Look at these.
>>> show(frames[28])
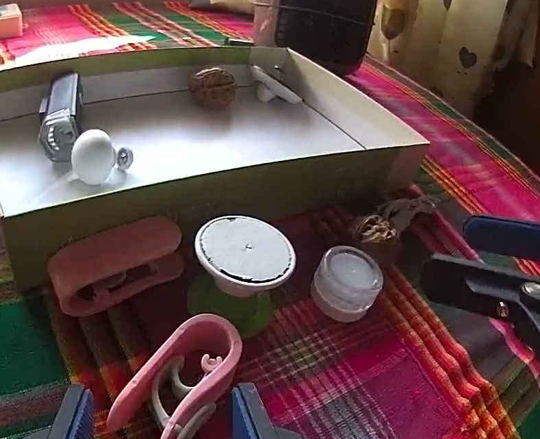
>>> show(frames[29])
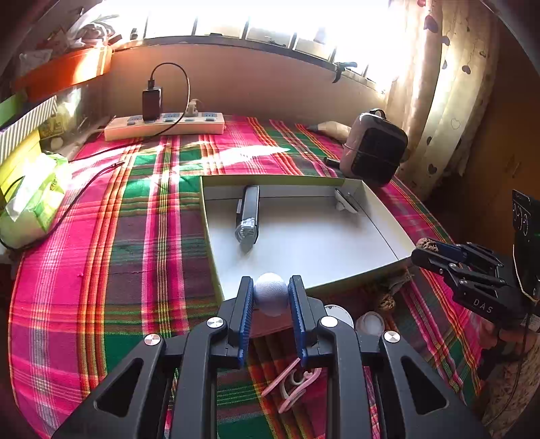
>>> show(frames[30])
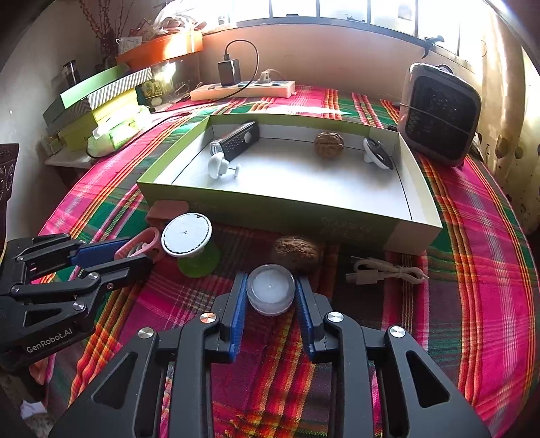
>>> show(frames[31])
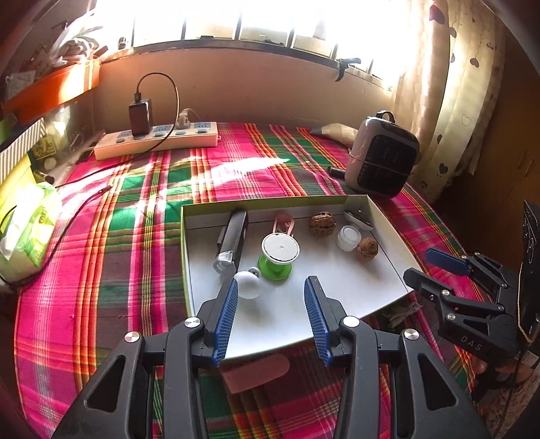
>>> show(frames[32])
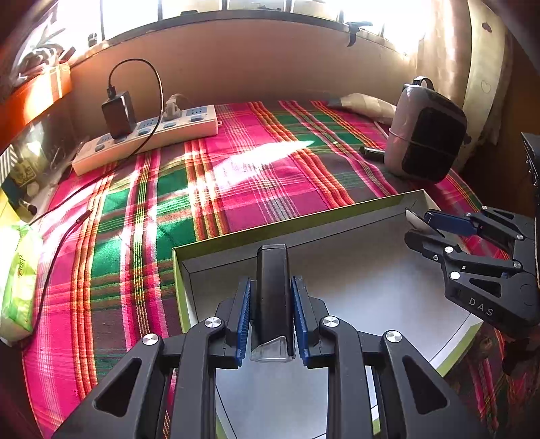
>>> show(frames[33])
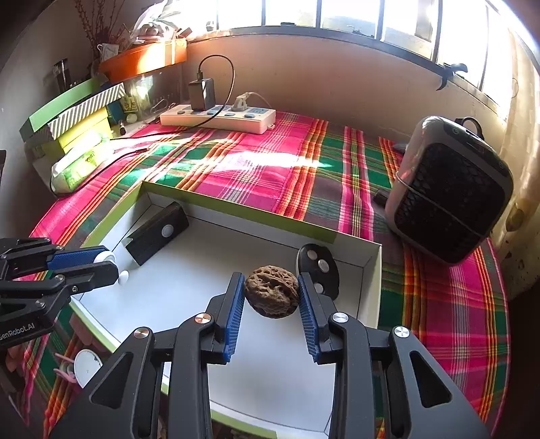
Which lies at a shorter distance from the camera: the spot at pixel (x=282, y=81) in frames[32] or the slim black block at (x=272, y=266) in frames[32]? The slim black block at (x=272, y=266) in frames[32]
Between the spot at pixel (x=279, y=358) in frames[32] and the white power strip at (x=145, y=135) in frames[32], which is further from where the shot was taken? The white power strip at (x=145, y=135) in frames[32]
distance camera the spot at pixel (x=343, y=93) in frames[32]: 0.444 meters
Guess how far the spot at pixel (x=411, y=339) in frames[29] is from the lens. 0.168 meters
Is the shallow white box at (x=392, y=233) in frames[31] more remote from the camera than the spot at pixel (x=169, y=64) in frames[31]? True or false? False
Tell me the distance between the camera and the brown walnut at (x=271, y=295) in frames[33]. 0.101 meters
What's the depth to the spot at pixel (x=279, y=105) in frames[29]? 0.542 meters
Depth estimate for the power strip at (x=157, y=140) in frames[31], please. 0.311 meters
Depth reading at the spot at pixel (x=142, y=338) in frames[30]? 0.060 meters
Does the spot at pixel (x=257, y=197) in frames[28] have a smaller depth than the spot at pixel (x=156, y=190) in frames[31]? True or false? True
